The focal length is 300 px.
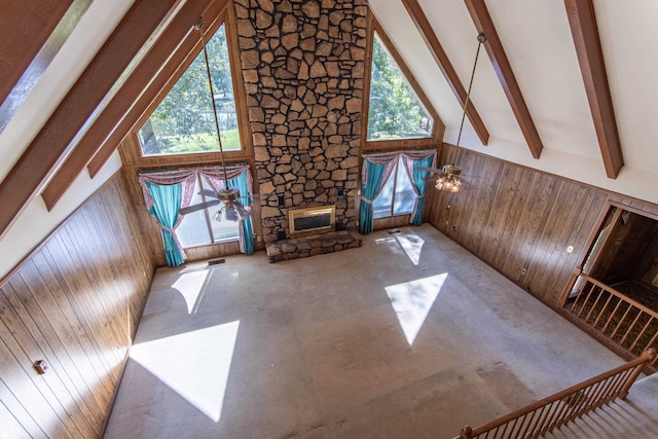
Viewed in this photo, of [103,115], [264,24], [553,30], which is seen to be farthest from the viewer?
[264,24]

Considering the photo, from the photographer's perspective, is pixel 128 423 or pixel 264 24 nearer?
pixel 128 423

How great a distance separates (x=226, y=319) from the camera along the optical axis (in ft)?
16.6

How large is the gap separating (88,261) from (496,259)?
7085 mm

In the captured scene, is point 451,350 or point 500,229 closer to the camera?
point 451,350

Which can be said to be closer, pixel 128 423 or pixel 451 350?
pixel 128 423

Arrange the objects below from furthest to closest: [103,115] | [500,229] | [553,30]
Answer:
1. [500,229]
2. [553,30]
3. [103,115]

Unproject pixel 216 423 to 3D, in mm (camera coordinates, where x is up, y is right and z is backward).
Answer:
(-2423, -1340, -3553)

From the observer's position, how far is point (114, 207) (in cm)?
479

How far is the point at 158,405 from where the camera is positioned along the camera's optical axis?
3.76 metres

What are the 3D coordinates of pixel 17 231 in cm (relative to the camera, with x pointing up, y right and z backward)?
(-11, -268, -257)

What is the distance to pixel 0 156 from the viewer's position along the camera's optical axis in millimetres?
1760

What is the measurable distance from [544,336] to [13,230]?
22.0 ft

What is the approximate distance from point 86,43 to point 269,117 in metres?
4.08

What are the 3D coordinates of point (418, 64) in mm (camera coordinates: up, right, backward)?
(3120, 1808, -6000)

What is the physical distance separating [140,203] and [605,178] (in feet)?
25.5

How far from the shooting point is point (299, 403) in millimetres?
3768

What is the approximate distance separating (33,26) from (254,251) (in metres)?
6.03

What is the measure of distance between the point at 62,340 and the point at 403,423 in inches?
149

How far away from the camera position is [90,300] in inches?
141

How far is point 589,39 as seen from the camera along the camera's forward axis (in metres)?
2.96

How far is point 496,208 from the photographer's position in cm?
626

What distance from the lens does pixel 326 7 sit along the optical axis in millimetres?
5289
